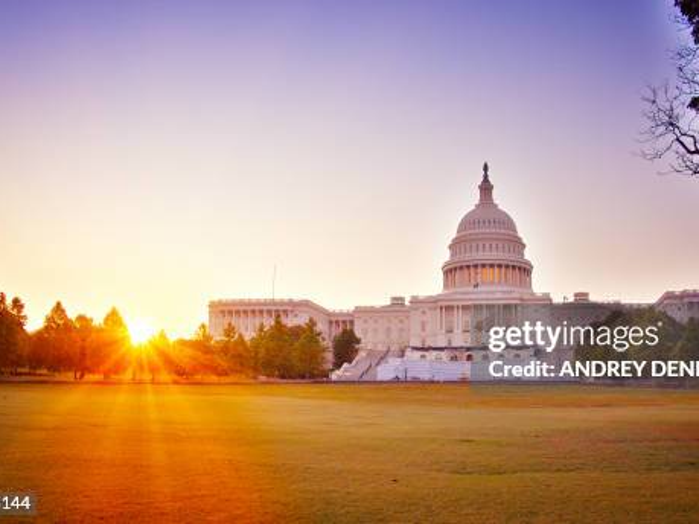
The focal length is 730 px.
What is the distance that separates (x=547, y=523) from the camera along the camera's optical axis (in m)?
10.4

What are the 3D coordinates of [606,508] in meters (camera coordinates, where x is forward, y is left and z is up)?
(11.45, -4.10, -3.92)

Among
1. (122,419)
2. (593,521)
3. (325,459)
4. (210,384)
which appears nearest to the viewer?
(593,521)

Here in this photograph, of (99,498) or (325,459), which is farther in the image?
(325,459)

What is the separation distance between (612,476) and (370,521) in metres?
6.43

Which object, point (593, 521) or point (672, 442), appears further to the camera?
point (672, 442)

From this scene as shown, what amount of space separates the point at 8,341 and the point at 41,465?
71.7 meters

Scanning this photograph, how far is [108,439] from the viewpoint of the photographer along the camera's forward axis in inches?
778

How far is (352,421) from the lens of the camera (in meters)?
27.9

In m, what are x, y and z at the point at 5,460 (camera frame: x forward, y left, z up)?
(15.57, 7.14, -4.13)

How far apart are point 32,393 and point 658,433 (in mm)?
36936

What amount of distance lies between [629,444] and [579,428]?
16.0 feet

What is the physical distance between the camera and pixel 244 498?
12010mm

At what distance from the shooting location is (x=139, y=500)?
38.7 feet

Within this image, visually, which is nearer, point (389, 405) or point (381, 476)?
point (381, 476)

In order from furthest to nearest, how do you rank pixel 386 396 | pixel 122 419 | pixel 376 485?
pixel 386 396 → pixel 122 419 → pixel 376 485

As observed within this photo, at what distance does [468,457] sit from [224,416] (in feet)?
48.2

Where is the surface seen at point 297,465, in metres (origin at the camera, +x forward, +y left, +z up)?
(15.47, 1.08, -4.29)

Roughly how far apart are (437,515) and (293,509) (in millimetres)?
2205

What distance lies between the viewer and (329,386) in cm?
7414

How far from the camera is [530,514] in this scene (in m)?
11.0

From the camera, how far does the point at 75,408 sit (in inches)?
1253

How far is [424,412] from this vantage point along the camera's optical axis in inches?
1382
